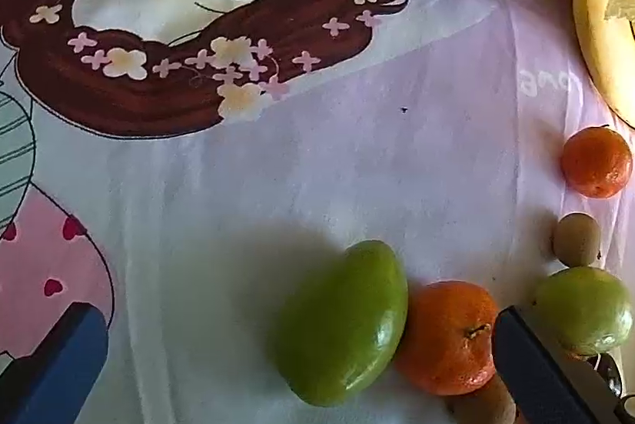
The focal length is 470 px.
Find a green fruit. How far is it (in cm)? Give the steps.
Position in the image: (338, 328)
Edges: (310, 277), (381, 372)
Apparent span = sqrt((381 - 310)^2 + (372 - 277)^2) = 119 px
Actual span: about 3.6 cm
Depth = focal length * actual span / apparent span = 470 * 3.6 / 119 = 14.2 cm
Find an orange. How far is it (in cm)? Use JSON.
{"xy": [445, 356], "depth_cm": 13.6}
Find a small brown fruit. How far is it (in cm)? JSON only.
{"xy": [577, 235], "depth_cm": 17.8}
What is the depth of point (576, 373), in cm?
7.6
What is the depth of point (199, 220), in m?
0.156
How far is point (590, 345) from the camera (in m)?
0.158
